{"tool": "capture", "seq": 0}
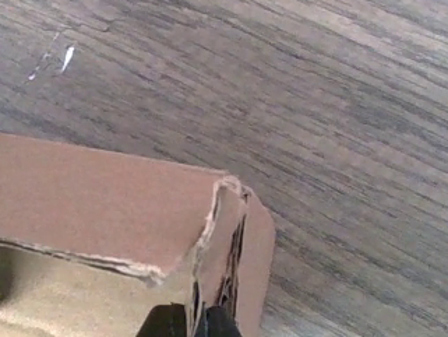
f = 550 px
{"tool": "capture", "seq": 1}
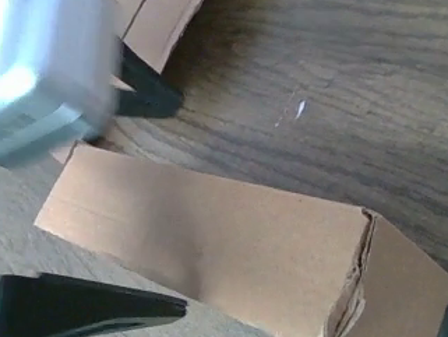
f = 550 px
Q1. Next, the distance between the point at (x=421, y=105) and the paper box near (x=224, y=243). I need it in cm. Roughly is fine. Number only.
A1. 14

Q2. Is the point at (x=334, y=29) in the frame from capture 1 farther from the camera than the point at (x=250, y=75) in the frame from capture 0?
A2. Yes.

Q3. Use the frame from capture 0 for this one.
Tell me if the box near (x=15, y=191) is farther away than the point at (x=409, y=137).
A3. No.

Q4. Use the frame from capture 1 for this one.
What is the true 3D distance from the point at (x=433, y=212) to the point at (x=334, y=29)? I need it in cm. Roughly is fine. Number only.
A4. 13

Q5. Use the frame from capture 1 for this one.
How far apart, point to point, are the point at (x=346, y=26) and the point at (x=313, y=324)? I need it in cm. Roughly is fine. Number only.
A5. 21

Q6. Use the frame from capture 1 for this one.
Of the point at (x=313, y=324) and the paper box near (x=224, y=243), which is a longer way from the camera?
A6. paper box near (x=224, y=243)

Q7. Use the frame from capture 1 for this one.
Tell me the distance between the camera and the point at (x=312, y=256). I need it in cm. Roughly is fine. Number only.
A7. 19

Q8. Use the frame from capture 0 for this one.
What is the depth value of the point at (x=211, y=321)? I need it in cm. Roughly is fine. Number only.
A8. 9

